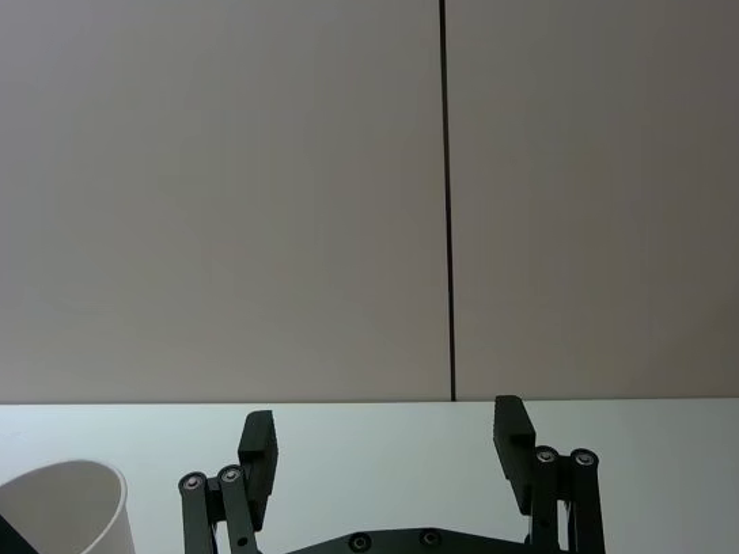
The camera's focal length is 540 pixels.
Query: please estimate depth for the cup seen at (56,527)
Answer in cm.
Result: approximately 31.5 cm
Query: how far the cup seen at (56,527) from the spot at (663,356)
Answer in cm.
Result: approximately 47.2 cm
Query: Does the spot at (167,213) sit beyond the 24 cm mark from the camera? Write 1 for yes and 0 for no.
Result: 1
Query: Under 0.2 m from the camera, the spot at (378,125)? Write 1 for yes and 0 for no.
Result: 0
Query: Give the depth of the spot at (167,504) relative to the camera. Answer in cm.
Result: approximately 43.5 cm
